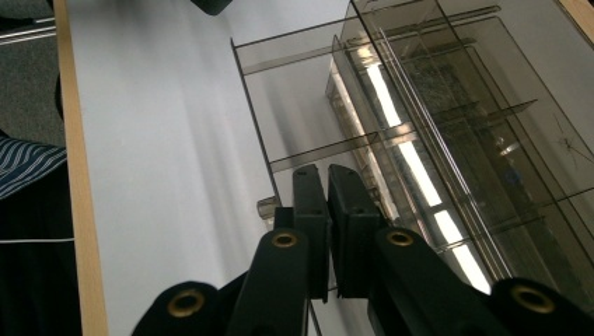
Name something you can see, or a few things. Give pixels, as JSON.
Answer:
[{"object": "small clear knob", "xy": [266, 206]}]

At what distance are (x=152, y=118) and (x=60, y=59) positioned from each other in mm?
112

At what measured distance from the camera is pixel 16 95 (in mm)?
962

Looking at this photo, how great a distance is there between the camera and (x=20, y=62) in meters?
1.003

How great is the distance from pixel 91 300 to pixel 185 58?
0.216 metres

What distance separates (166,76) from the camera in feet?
0.913

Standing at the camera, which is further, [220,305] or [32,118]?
[32,118]

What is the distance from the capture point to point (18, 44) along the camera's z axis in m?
1.026

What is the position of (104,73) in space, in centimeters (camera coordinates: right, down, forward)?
(-17.5, -8.6, 27.5)

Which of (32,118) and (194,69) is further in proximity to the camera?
(32,118)

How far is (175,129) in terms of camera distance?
26.1 centimetres

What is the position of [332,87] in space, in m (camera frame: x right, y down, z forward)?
(0.031, -0.068, 0.260)

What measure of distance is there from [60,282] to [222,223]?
159 mm

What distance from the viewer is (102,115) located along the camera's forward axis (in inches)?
10.30

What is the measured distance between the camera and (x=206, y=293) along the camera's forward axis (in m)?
0.057

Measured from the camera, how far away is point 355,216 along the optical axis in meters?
0.075

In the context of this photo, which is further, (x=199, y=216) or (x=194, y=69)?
(x=194, y=69)

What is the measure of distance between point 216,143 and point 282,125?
59mm
